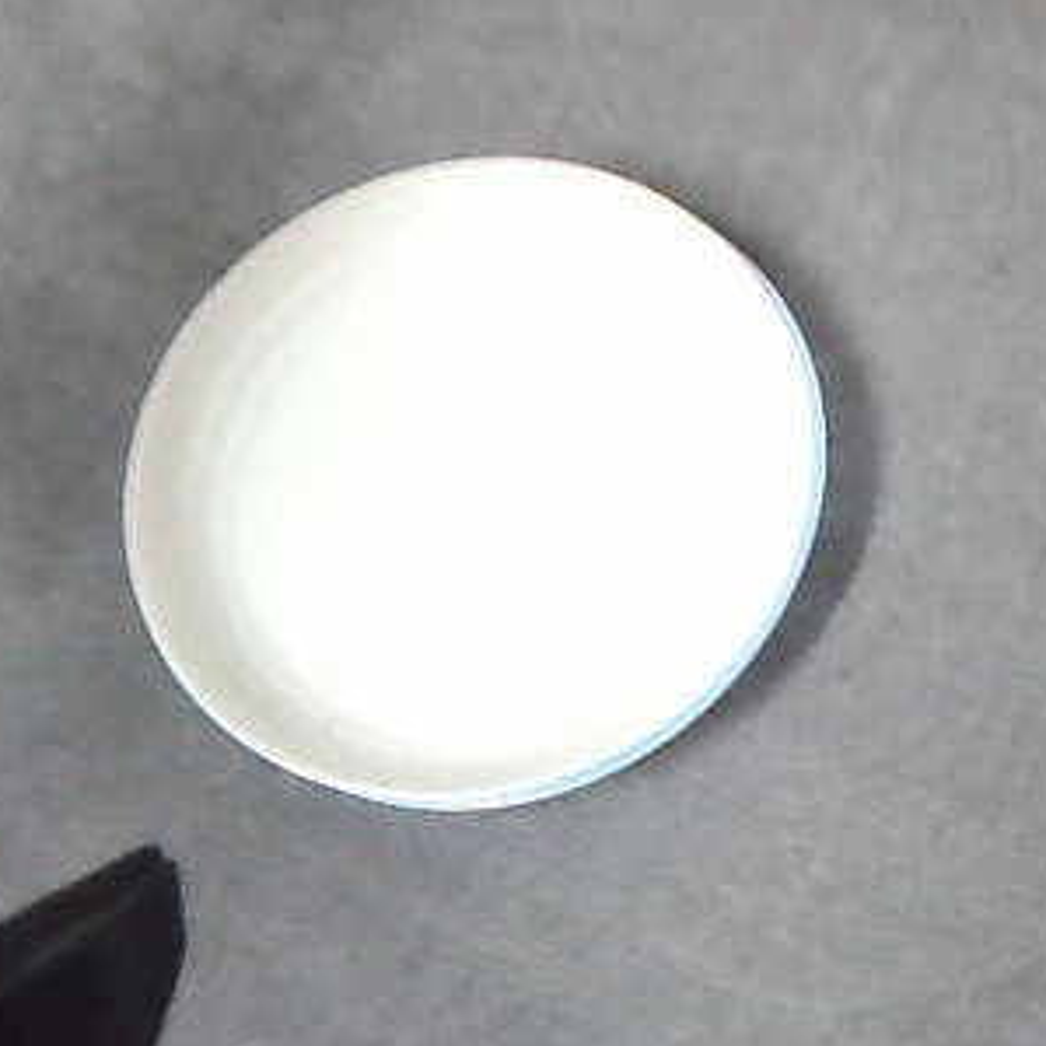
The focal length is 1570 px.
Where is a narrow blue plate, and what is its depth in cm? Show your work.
Pixel: (774, 592)
Edge pixels: (124, 484), (823, 484)
Size in pixels = 823 - 124 = 699 px
Real size: about 21.0 cm
Distance = focal length * real size / size in pixels = 1570 * 21.0 / 699 = 47.2 cm
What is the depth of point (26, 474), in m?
0.52
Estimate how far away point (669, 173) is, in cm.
52.2
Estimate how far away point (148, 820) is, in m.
0.47
